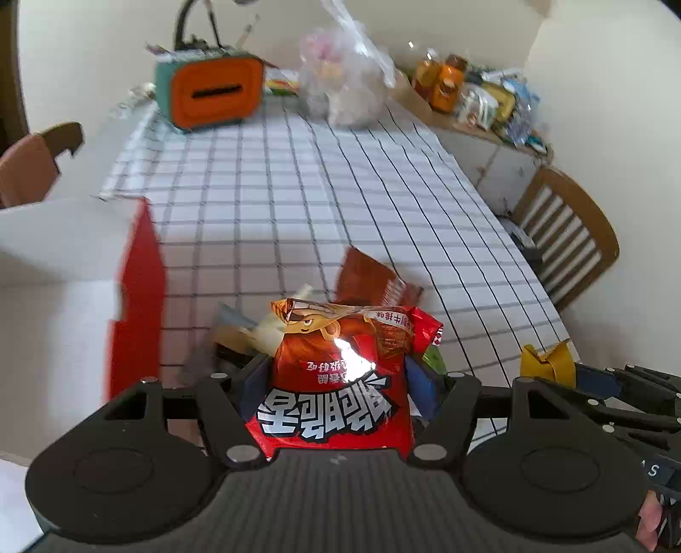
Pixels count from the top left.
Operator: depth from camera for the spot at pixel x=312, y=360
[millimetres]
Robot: Roughly 137 mm.
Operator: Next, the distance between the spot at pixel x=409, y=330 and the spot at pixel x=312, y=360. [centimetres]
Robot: Around 5.1 cm.
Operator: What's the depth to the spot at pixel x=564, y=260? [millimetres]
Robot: 928 mm, roughly.
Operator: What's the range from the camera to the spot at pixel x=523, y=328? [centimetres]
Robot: 38.7 cm from the camera.
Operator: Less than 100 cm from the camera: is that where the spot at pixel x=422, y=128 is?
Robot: Yep
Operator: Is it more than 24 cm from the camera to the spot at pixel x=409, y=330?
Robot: Nope
